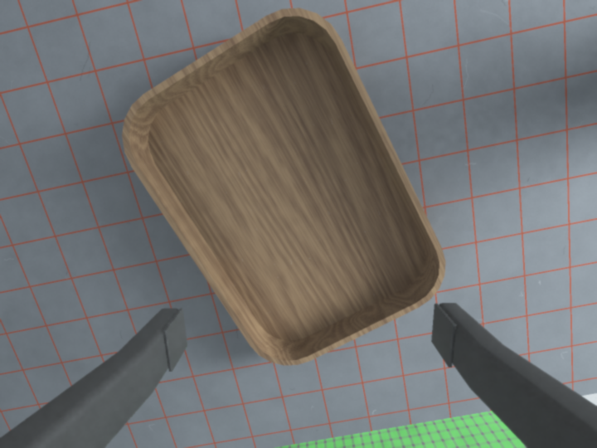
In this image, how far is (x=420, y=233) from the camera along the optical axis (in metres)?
0.208

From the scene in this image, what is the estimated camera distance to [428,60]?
0.195 metres

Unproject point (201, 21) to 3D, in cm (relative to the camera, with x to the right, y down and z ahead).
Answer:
(-6.1, -12.6, 19.0)

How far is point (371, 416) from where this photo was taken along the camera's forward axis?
0.823 ft

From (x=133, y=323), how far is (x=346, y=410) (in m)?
0.183

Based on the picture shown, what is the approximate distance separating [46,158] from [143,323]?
13.4cm

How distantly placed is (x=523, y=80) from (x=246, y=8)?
182mm

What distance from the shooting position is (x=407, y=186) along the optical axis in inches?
7.28

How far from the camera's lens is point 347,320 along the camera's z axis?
0.224 m

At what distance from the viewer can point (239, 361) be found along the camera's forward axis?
24.1 cm

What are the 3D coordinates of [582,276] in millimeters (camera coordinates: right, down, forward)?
(209, 39, 225)

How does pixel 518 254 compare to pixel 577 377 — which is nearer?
pixel 518 254

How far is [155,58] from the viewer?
19.5 centimetres

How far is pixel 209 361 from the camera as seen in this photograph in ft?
0.790

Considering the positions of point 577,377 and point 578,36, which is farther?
point 577,377

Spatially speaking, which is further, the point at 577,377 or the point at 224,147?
the point at 577,377

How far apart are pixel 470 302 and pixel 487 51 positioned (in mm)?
172
